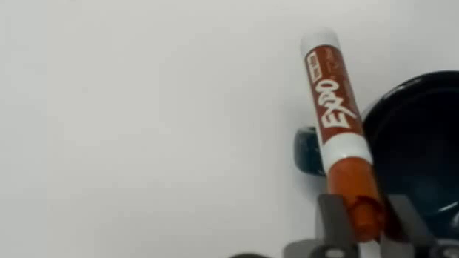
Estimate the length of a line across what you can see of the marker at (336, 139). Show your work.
Actual size ≈ 1.7 cm
Opposite edges: (319, 144), (363, 132)
Size in the image = sqrt((363 - 319)^2 + (144 - 132)^2) = 46 px
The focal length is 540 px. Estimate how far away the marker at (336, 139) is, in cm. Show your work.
Distance = focal length * actual size / size in the image = 540 * 1.7 / 46 = 20.0 cm
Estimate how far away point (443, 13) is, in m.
0.358
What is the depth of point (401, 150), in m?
0.359
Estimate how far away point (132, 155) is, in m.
0.389
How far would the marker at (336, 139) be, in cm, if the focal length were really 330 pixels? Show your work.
Distance = focal length * actual size / size in the image = 330 * 1.7 / 46 = 12.2 cm
